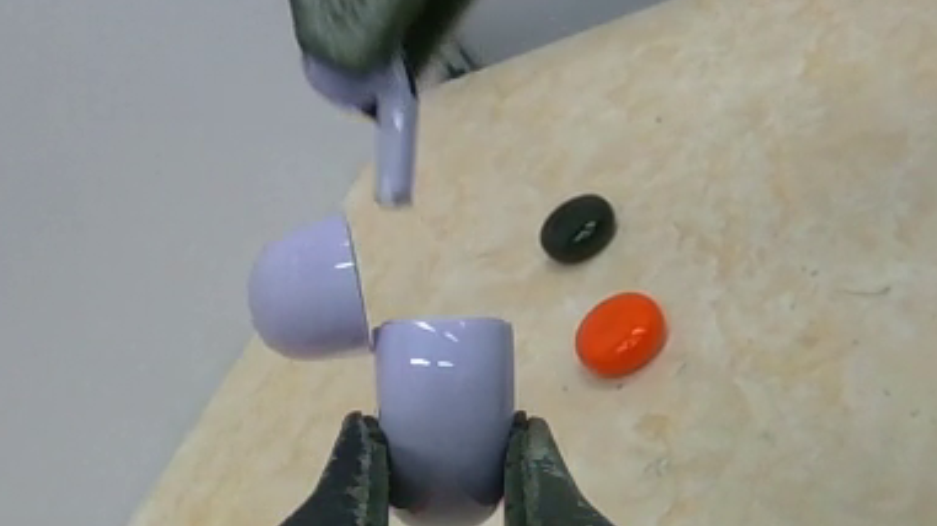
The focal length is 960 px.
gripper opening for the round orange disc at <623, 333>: 4.7 centimetres
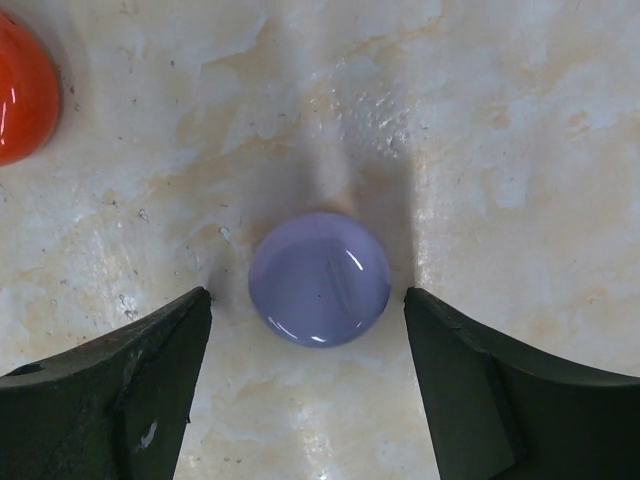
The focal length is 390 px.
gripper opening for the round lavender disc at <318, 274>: 4.7 centimetres
